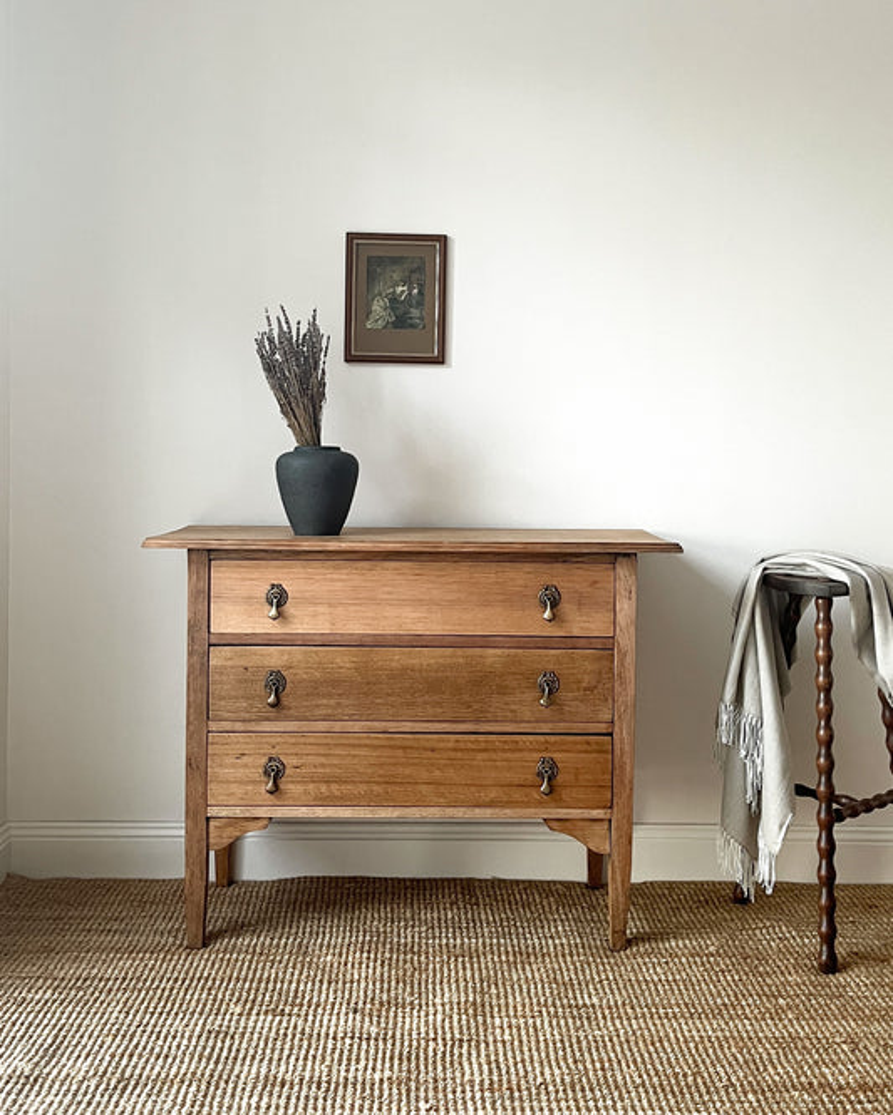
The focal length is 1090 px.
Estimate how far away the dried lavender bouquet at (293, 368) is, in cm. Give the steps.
Opposite edges: (312, 311), (303, 446)
Real size ≈ 31.3 cm
Apparent size = √((312 − 303)² + (446 − 311)²) = 135 px
Depth = focal length × real size ÷ apparent size = 1090 × 31.3 ÷ 135 = 252.7 cm
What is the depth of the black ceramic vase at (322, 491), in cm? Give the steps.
Opposite edges: (318, 446), (318, 536)
Real size ≈ 20.4 cm
Apparent size = 536 − 446 = 90 px
Depth = focal length × real size ÷ apparent size = 1090 × 20.4 ÷ 90 = 247.1 cm
